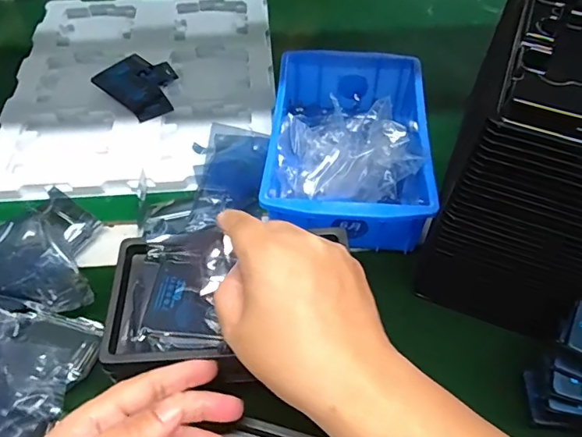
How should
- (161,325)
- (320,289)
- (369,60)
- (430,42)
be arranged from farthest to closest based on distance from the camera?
(430,42) → (369,60) → (161,325) → (320,289)

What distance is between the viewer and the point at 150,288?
32.8 centimetres

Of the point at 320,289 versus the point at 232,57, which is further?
the point at 232,57

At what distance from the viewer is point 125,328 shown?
306mm

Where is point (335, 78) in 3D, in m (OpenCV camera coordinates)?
(0.046, -0.142, 0.492)

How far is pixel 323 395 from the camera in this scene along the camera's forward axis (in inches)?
8.50

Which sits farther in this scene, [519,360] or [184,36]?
[184,36]

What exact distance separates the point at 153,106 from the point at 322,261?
0.33 metres

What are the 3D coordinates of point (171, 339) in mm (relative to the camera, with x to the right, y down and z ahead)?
(-75, 76, 305)

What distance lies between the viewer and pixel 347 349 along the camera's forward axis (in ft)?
0.72

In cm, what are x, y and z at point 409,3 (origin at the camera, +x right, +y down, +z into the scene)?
(16.0, -28.9, 65.0)

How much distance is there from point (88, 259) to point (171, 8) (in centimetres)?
36.9

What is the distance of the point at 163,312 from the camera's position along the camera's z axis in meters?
0.32

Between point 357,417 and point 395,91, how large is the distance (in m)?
0.36

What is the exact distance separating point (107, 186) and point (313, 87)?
0.738 ft

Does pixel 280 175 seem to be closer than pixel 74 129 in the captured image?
Yes

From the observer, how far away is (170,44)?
57.9cm

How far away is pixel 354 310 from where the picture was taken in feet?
0.76

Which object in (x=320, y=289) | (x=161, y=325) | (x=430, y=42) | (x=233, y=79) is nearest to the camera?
(x=320, y=289)

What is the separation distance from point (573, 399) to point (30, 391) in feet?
1.13

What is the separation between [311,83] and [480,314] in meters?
0.28

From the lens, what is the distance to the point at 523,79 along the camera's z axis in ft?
0.81

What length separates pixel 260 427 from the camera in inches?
12.28
